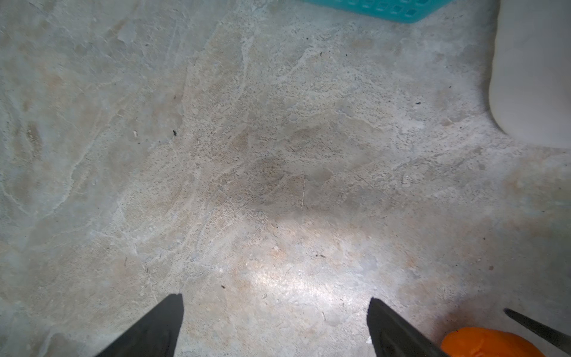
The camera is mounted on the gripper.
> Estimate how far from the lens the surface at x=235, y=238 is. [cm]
About 17.3 cm.
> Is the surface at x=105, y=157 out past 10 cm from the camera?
Yes.
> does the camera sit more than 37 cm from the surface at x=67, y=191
No.
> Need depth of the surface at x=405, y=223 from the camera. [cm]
About 16.8 cm.
